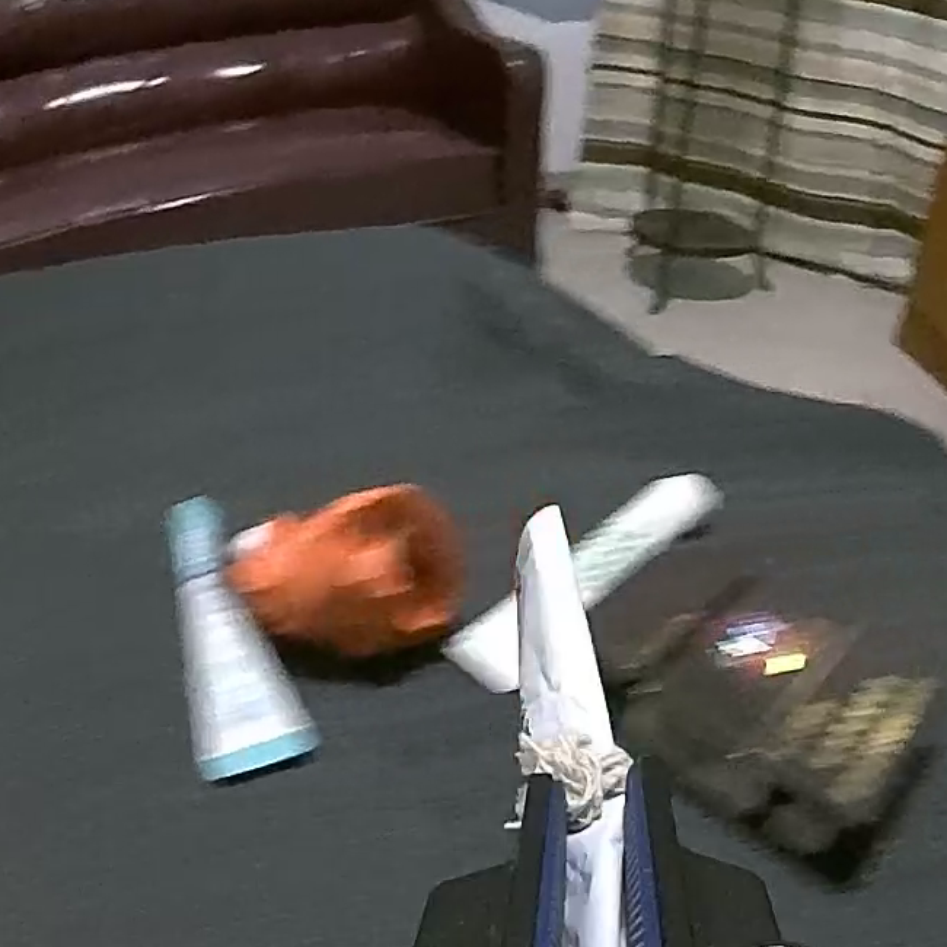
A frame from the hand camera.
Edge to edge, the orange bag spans 4 cm.
